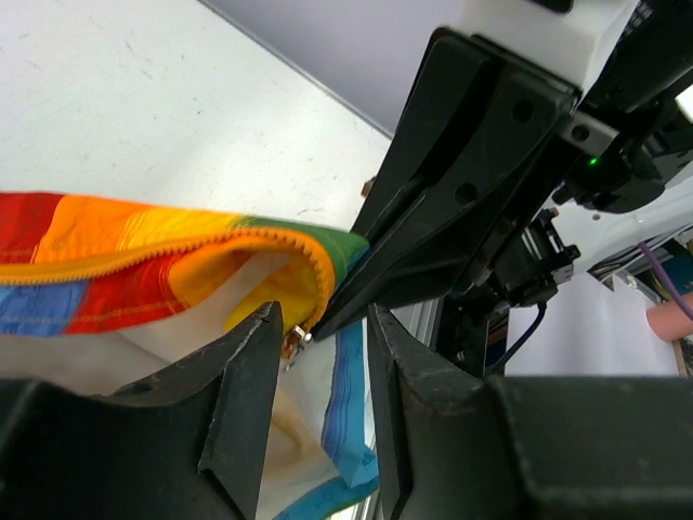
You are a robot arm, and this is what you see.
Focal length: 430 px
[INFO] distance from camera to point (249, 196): 0.451 m.
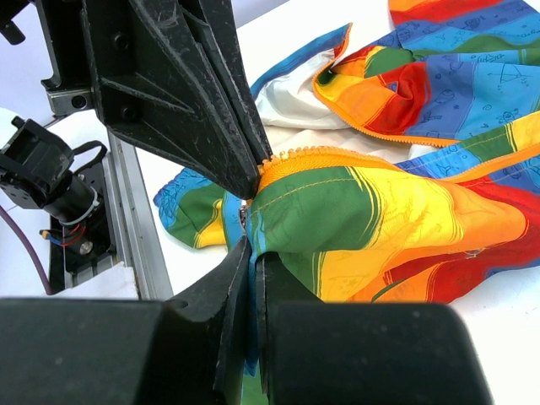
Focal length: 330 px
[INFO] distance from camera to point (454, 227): 0.146 m.
